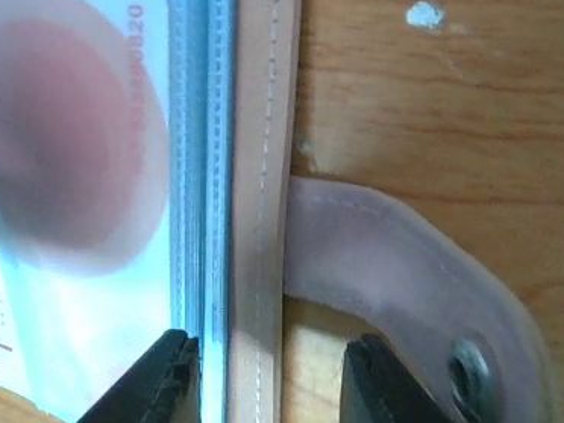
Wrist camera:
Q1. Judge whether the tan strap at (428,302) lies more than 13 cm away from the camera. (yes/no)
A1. No

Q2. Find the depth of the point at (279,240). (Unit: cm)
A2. Depth: 9.9 cm.

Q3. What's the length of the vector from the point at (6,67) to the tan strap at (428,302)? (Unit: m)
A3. About 0.081 m apart.

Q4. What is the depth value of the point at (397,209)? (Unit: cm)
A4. Depth: 9.2 cm.

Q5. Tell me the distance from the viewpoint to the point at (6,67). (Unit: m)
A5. Somewhere near 0.101 m.

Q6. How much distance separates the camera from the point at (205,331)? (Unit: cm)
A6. It's roughly 10.6 cm from the lens.

